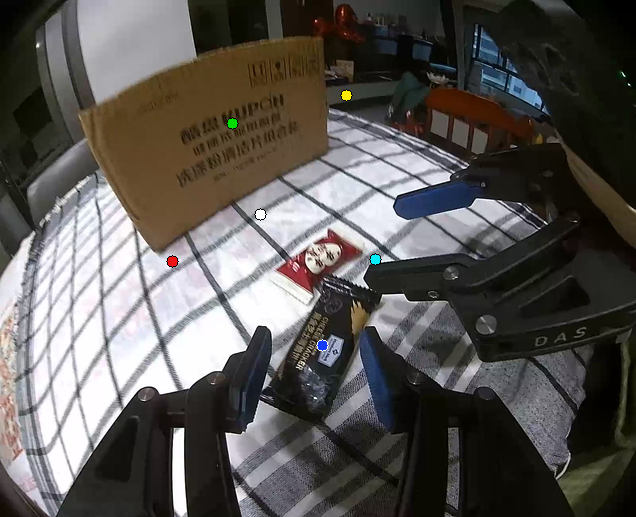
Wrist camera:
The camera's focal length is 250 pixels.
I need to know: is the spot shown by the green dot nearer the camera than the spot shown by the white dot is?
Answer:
Yes
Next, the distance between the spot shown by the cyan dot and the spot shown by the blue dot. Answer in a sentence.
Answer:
As the crow flies, the spot shown by the cyan dot to the spot shown by the blue dot is 0.082 m.
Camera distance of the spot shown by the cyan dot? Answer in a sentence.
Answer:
The spot shown by the cyan dot appears at a camera distance of 0.184 m.
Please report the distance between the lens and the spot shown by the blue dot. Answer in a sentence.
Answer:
The camera is separated from the spot shown by the blue dot by 0.138 m.
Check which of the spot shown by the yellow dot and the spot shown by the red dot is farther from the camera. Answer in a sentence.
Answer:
From the camera's viewpoint, the farther of the spot shown by the yellow dot and the spot shown by the red dot is the spot shown by the yellow dot.
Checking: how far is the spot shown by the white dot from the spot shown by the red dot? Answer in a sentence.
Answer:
The estimated distance from the spot shown by the red dot to the spot shown by the white dot is 0.094 m.
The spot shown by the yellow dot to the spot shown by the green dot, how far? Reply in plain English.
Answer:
Straight-line distance, the spot shown by the yellow dot to the spot shown by the green dot: 2.547 m.
